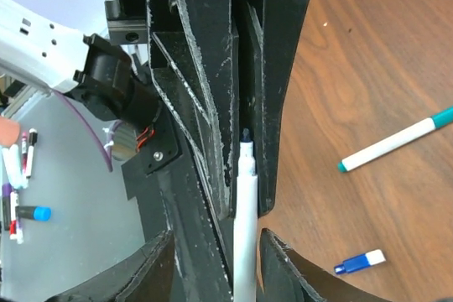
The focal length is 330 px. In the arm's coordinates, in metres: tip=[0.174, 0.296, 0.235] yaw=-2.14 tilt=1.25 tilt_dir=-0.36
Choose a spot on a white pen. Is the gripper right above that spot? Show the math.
White pen: pixel (244, 236)
Spot straight below the gripper: (337, 270)
Offset right in the image: about 0.021 m (measured parallel to the ground, though from here the point appears left of the landing spot)
Offset up in the image: about -0.005 m (measured parallel to the ground, though from here the point appears above the landing spot)
Image right, in the arm's axes = (cos(yaw), sin(yaw)) = (cos(-2.14), sin(-2.14)) = (-0.539, -0.842)
Image up, in the arm's axes = (-sin(yaw), cos(yaw)) = (0.842, -0.539)
Move = offset right * image right + offset up * image up = 0.021 * (-0.539, -0.842) + (-0.005) * (0.842, -0.539) = (-0.016, -0.015) m
New position = tip + move = (0.174, 0.296) + (-0.016, -0.015) = (0.158, 0.281) m
Length of the move = sqrt((-0.016)^2 + (-0.015)^2) = 0.022 m
Lined up (within 0.02 m)? 0.022 >= 0.02, so no
